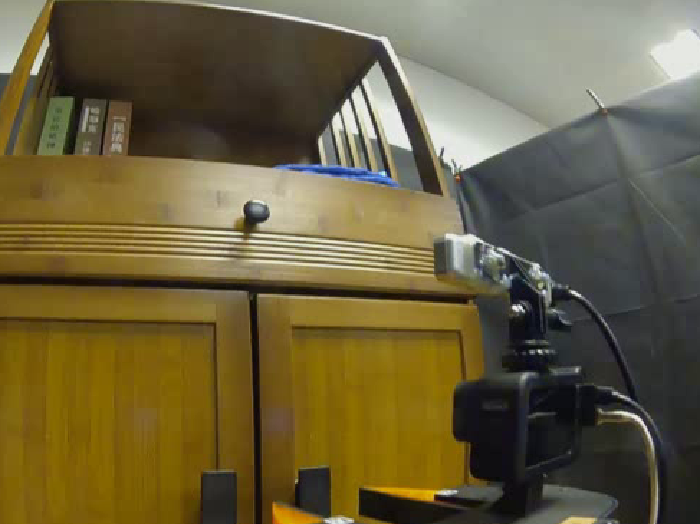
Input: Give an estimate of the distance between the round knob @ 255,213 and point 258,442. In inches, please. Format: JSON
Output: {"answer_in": 10.6}
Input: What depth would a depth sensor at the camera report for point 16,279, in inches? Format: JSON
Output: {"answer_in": 13.7}
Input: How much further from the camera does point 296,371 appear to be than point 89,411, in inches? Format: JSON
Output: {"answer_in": 4.3}
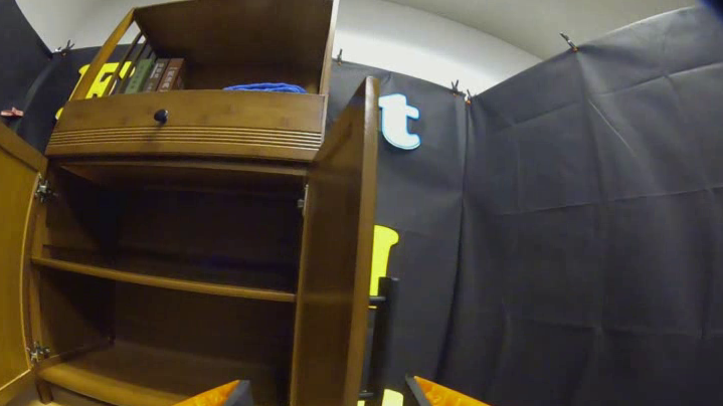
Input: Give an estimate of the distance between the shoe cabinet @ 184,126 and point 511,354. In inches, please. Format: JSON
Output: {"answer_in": 44.2}
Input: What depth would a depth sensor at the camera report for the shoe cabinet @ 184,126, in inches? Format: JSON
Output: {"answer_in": 19.0}
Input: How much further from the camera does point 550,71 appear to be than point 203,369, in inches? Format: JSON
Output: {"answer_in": 11.8}
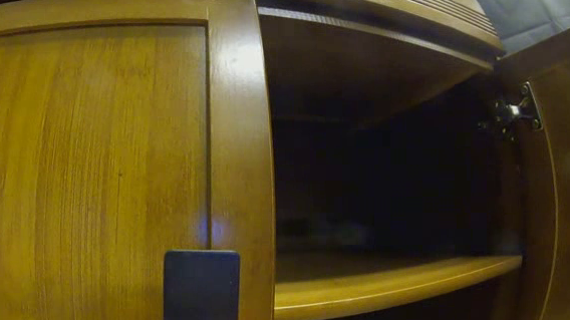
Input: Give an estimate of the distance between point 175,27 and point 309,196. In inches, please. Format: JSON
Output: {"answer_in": 18.1}
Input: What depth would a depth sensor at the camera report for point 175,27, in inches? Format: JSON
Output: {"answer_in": 7.2}
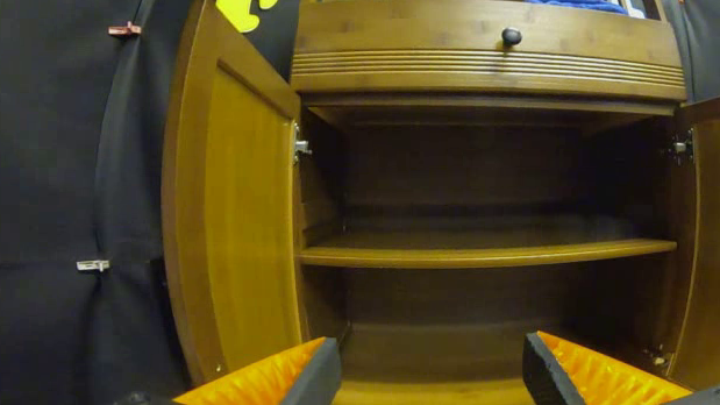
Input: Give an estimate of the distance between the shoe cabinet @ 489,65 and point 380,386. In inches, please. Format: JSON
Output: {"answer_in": 25.9}
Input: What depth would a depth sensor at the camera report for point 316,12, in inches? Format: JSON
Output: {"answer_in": 18.8}
